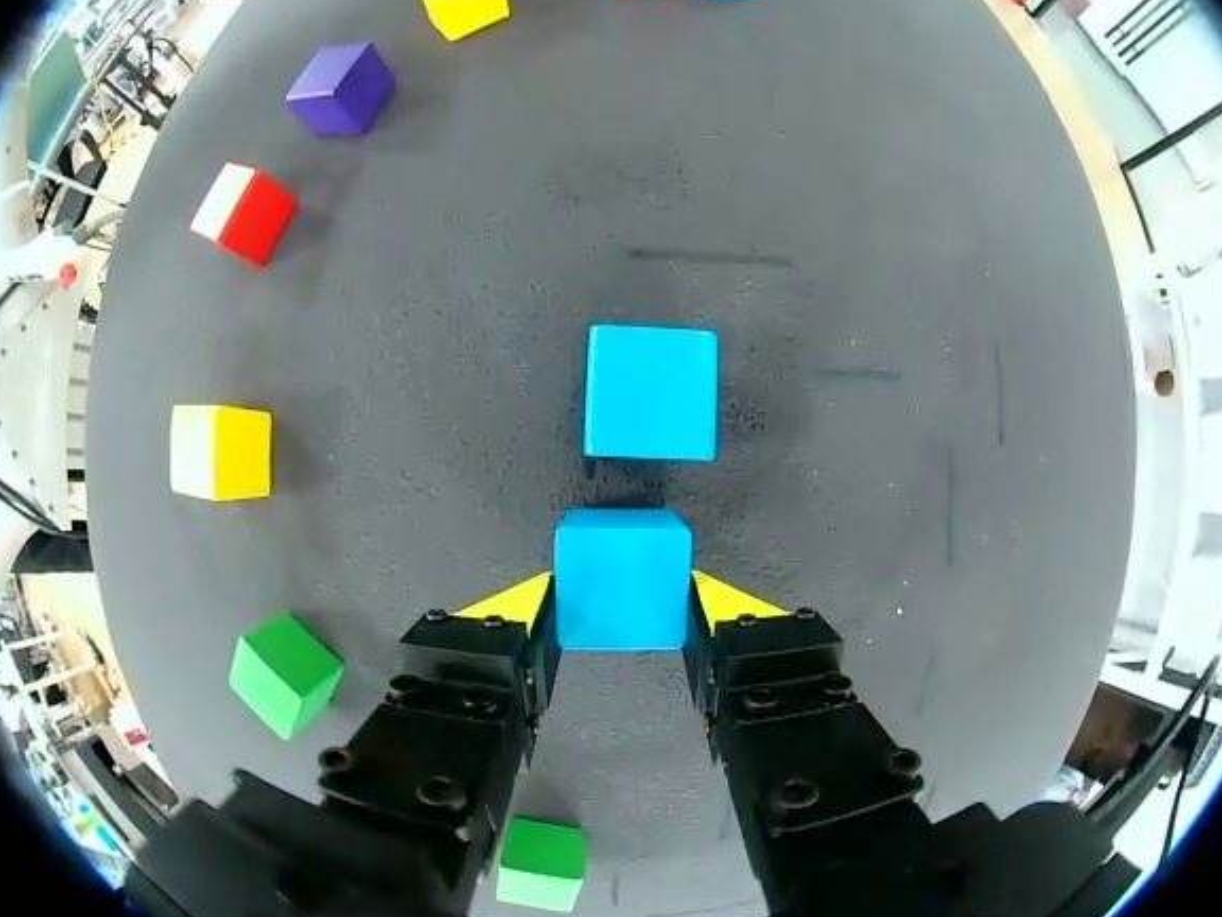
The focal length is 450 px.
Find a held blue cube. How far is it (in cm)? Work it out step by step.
Location: (620, 582)
Endpoints: (553, 578), (691, 582)
Size in pixels = √((691 - 553)² + (582 - 578)²) = 138 px
True size ≈ 2.9 cm
Depth = focal length × true size / size in pixels = 450 × 2.9 / 138 = 9.5 cm
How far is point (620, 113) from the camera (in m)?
0.136
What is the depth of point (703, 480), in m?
0.130
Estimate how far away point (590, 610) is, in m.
0.090
